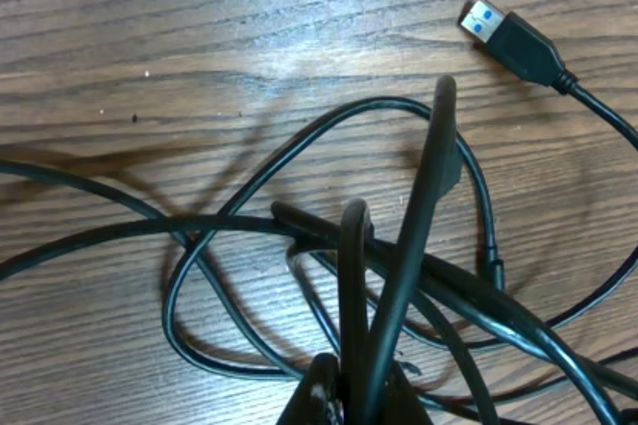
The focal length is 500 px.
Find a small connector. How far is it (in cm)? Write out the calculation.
Location: (521, 48)
Edges: (466, 4), (570, 87)
Apparent size = √((570 − 466)² + (87 − 4)²) = 133 px
True size ≈ 5.1 cm
Distance = focal length × true size / apparent size = 500 × 5.1 / 133 = 19.2 cm
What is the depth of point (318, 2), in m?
0.174
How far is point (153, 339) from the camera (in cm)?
19.3
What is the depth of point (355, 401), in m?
0.077
